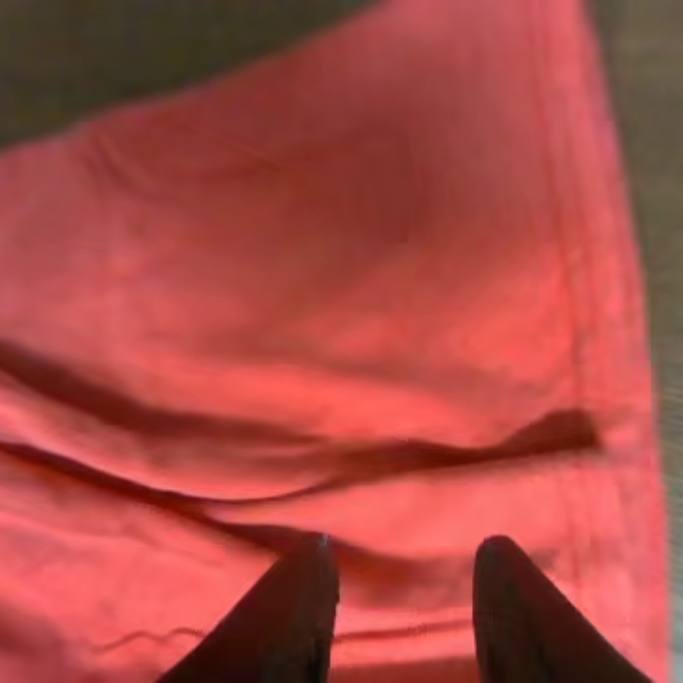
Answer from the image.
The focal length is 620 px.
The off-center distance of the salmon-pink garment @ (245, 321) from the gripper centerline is 59 millimetres to the left.
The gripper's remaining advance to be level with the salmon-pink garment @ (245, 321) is 137 millimetres.
